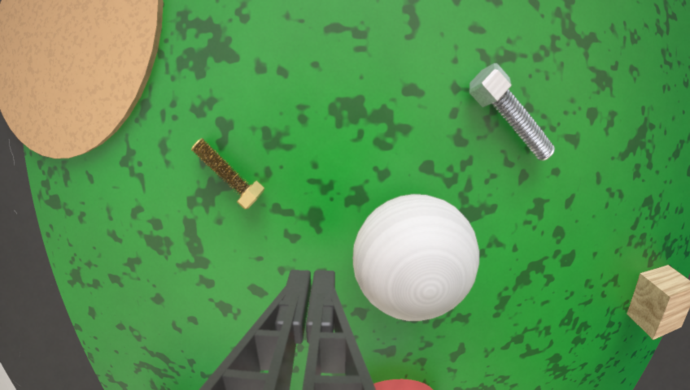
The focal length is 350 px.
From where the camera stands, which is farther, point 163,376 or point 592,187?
point 163,376

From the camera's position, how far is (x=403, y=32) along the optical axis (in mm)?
106

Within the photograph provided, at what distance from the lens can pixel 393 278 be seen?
0.298ft

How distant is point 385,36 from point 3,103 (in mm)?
170

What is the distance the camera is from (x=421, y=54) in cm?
10.8

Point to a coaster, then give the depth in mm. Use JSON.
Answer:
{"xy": [74, 69], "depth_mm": 102}

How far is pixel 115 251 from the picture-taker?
13.0 centimetres

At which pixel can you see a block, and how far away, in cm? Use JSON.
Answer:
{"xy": [660, 301], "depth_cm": 11.9}

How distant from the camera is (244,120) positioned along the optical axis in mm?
114

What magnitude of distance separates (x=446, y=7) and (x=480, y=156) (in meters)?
0.053

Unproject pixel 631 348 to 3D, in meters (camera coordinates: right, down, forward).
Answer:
(0.181, 0.097, 0.155)

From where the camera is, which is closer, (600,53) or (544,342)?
(600,53)

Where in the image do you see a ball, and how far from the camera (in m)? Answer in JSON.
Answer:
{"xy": [416, 257], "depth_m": 0.089}

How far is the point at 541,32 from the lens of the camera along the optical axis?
0.105 m

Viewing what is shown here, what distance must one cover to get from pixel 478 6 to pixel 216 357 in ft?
0.598

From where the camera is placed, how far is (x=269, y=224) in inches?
4.96

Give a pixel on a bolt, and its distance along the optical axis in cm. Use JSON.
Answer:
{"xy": [228, 174], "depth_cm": 11.3}

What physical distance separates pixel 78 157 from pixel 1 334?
0.185m

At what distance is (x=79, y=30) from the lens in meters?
0.098

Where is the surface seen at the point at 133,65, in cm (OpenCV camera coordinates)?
(-7.5, -4.6, 10.3)
